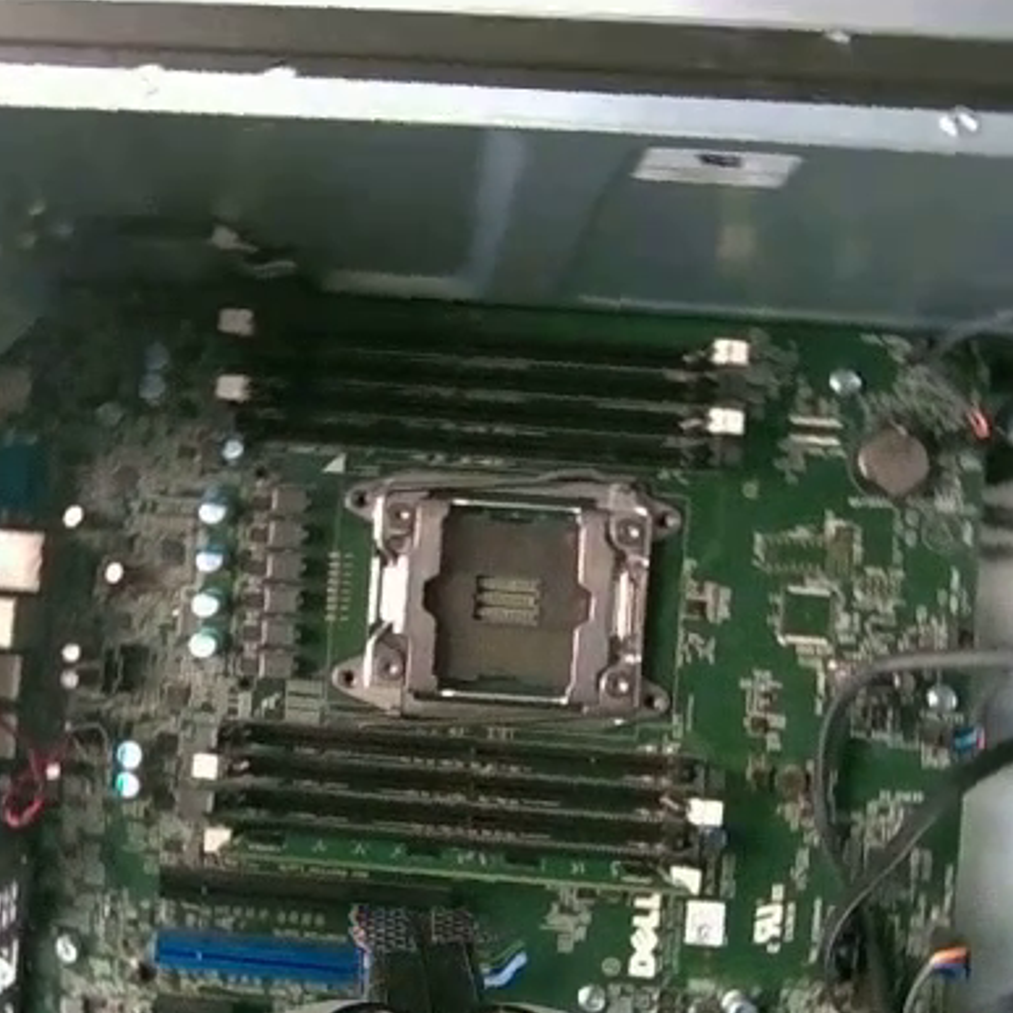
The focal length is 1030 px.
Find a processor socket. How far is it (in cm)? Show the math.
Position in the image: (511, 587)
Edges: (370, 592), (648, 603)
Size in pixels = √((648 - 370)² + (603 - 592)²) = 278 px
Real size ≈ 8.5 cm
Distance = focal length · real size / size in pixels = 1030 · 8.5 / 278 = 31.5 cm
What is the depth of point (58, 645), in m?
0.330
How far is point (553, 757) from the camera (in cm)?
31.8
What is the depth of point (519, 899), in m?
0.321
